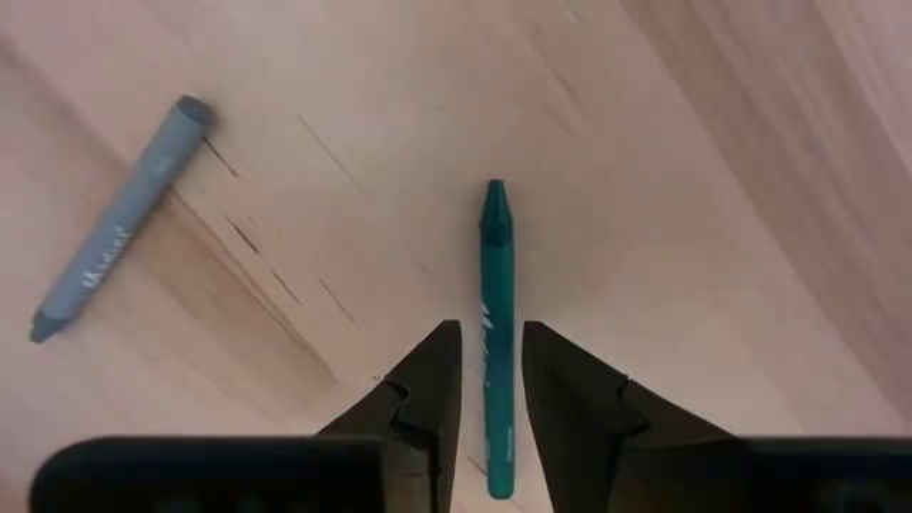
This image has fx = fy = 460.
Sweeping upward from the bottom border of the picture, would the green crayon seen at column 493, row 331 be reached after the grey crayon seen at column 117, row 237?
no
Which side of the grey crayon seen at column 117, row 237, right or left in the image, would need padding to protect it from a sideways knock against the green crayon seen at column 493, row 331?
right
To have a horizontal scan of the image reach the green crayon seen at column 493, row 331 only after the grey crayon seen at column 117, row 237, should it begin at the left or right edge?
left
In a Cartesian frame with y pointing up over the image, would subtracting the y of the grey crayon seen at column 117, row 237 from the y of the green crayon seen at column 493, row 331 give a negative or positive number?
negative
